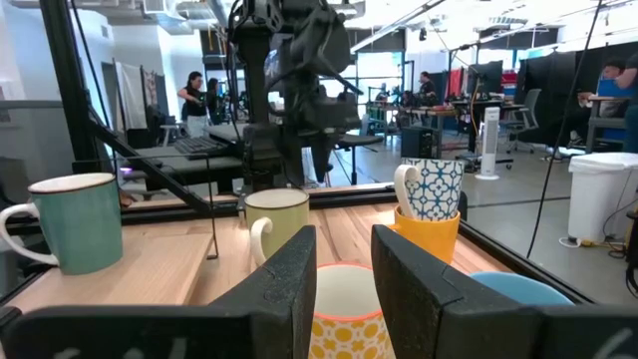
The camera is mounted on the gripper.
- Estimate the left/right move needed to align the gripper with the teal mug at pixel (x=74, y=205). (in inches) A rough figure will do. Say it as you would aloud.
- Left thirteen inches
- Estimate the vertical offset, in the gripper's frame, from the end-effector axis to the yellow-patterned mug at pixel (x=349, y=337). (in inches) A rough figure will do. Say it as you would aloud.
- Down five inches
- how far forward must the claw go to be level with the yellow-patterned mug at pixel (x=349, y=337)
(in inches) A rough figure will do. Say it as you would aloud.
- Three inches
- Find the left/right offset of the orange-yellow mug at pixel (x=431, y=234) relative to the tips of the gripper. (in inches) A rough figure will do. Say it as you would aloud.
- Right six inches
- How far should the end effector advance along its axis to be level with the orange-yellow mug at pixel (x=431, y=234), in inches? A rough figure will do. Say it as you would aloud.
- Twelve inches
